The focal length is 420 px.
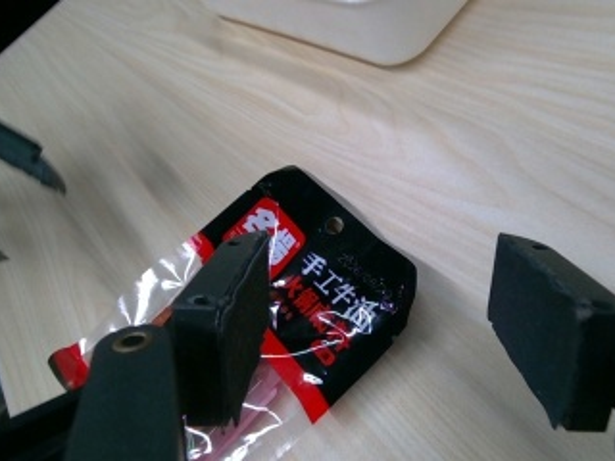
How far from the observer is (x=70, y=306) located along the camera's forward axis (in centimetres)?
25.5

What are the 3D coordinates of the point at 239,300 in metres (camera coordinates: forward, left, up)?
(0.078, 0.012, -0.013)

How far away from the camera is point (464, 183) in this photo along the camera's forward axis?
7.12 inches

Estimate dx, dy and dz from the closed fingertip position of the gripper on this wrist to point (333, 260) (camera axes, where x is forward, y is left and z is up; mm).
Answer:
(66, 6, -4)

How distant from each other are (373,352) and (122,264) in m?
0.17

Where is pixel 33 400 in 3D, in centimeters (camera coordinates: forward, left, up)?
(23.1, 14.5, -9.0)

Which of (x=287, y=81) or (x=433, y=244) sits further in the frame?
(x=287, y=81)

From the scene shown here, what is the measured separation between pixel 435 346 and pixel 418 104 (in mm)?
124

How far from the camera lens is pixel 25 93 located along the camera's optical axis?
438 mm

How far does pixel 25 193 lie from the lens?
34.1 centimetres

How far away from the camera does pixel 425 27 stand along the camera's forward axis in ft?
0.68

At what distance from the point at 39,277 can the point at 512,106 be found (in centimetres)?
29.7

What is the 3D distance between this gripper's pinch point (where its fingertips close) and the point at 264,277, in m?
0.03

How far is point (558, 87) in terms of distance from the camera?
0.596ft

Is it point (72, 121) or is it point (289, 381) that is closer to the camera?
point (289, 381)

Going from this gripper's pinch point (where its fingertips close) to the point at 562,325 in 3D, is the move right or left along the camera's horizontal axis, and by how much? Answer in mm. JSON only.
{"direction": "right", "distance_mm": 27}

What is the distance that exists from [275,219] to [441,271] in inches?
3.19

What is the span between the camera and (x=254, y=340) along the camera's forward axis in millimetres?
88

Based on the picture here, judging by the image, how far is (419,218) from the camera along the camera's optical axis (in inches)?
7.18

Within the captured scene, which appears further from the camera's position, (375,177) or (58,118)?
(58,118)

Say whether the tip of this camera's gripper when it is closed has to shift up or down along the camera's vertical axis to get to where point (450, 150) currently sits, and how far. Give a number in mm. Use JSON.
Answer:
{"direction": "up", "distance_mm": 46}

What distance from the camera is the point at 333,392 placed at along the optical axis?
0.15 meters

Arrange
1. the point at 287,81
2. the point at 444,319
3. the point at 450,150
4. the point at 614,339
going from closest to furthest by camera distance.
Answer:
the point at 614,339
the point at 444,319
the point at 450,150
the point at 287,81

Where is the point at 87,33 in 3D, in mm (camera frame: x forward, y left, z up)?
(445, 225, 203)

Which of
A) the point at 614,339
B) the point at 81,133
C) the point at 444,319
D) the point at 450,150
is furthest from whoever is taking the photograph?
the point at 81,133

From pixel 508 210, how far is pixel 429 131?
0.06 m

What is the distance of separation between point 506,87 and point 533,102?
17mm
